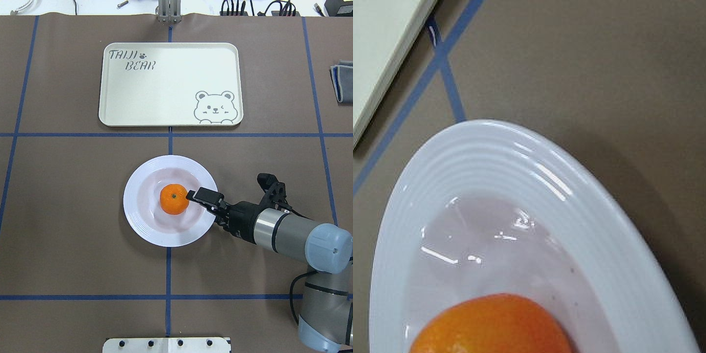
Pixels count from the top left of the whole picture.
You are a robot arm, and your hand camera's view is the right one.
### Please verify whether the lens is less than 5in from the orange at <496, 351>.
no

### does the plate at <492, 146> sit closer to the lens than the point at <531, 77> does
yes

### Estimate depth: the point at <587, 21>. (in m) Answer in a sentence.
The point at <587, 21> has a depth from the camera of 0.193m.

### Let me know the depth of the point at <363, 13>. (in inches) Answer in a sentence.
The point at <363, 13> appears at a camera distance of 15.1in.

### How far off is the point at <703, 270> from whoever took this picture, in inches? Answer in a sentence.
Seen from the camera, the point at <703, 270> lies at a depth of 6.2in.

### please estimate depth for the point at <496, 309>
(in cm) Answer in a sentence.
The z-distance from the camera to the point at <496, 309> is 18.6cm.

